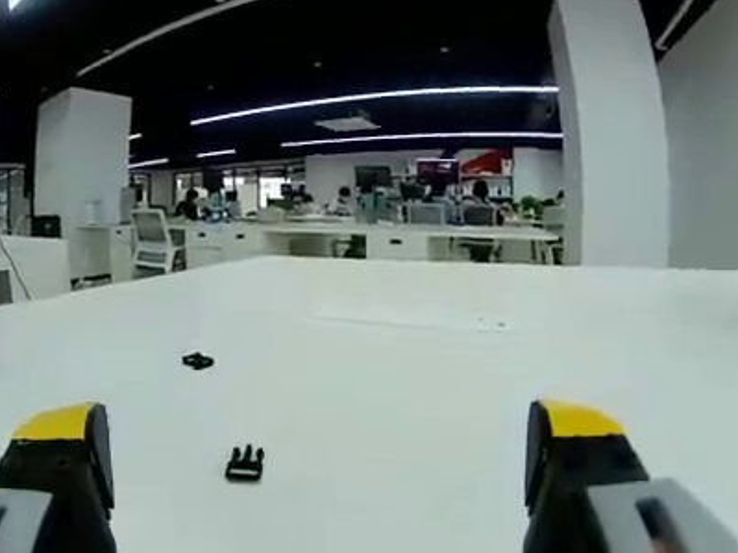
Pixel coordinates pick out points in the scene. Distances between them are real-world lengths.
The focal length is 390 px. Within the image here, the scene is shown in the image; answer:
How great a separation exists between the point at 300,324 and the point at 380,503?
32.9cm

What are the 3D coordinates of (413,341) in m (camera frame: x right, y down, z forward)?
(0.052, 0.075, 0.442)

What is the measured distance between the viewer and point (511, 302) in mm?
615

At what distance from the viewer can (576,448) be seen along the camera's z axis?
0.076 m

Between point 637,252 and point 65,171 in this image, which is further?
point 65,171

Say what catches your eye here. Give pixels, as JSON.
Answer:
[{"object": "white table", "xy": [692, 411]}]

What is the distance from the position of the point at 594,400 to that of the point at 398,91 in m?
4.597

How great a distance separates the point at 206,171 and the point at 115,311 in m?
5.030

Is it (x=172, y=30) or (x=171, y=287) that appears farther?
(x=172, y=30)

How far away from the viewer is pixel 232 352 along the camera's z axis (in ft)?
1.275

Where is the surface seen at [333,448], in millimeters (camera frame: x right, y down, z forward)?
(-20, 114, 239)

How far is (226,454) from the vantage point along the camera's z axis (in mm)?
217

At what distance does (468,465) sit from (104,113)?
5.505m

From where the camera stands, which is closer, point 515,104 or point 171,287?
point 171,287

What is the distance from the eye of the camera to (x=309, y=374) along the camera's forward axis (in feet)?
1.139

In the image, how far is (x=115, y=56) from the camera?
3110mm

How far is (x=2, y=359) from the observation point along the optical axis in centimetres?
26.4

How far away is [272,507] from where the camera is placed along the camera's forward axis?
180mm
